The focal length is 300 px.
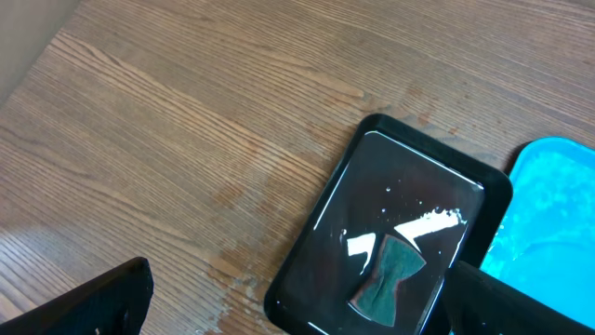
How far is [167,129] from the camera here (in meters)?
0.421

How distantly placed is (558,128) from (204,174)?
464mm

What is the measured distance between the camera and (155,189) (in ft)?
1.328

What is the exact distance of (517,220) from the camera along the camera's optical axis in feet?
1.179

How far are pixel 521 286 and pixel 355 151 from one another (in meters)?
0.247

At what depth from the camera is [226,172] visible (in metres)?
0.402

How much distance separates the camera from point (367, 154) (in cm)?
39.1

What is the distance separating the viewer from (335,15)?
440 millimetres

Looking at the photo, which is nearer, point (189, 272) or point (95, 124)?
point (189, 272)

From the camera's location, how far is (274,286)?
0.350 meters

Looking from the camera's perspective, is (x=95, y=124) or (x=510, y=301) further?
(x=95, y=124)

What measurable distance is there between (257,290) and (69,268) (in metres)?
0.252

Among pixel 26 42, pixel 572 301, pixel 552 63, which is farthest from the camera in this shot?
pixel 26 42

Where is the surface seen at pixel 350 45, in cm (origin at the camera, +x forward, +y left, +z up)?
(42.8, -7.3, 17.5)

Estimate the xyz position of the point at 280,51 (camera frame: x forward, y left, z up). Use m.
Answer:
(0.434, 0.027, 0.167)

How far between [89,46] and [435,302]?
1.970 ft

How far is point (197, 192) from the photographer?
15.73 inches

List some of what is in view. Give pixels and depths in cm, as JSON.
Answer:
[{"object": "dark green sponge", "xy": [387, 273], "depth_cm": 36.1}, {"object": "wet black tray", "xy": [390, 178], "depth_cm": 38.4}]
